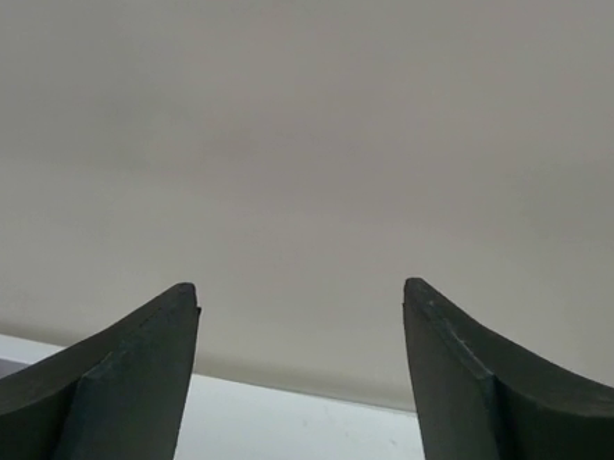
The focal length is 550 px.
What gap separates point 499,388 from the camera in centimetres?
7.5

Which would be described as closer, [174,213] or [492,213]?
[492,213]

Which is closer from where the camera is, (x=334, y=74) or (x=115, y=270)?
(x=334, y=74)

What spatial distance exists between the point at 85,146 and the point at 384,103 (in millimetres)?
255

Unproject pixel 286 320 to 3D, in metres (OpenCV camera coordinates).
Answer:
(-0.020, 0.090, 0.550)

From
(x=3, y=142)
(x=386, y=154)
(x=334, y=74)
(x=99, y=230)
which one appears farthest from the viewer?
(x=99, y=230)

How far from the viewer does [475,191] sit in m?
0.447

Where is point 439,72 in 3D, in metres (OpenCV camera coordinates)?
(0.097, -0.115, 0.399)

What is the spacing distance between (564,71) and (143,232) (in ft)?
1.239

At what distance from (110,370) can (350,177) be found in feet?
1.236

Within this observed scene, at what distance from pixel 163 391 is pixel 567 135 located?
0.388 m

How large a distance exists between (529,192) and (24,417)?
0.436m

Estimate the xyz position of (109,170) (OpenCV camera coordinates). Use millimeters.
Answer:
(-172, -52, 480)

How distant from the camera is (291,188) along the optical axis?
46.8 centimetres

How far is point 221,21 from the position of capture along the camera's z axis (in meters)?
0.398

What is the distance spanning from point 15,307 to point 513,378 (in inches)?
24.19

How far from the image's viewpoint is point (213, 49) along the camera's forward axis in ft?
1.346

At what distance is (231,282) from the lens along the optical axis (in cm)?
53.2

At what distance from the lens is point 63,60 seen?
1.411 feet

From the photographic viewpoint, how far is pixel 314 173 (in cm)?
45.6

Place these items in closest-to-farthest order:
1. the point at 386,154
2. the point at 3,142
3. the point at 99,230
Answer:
the point at 386,154 → the point at 3,142 → the point at 99,230

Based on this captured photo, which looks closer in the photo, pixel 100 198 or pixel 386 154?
pixel 386 154

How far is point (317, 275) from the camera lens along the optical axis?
20.29 inches
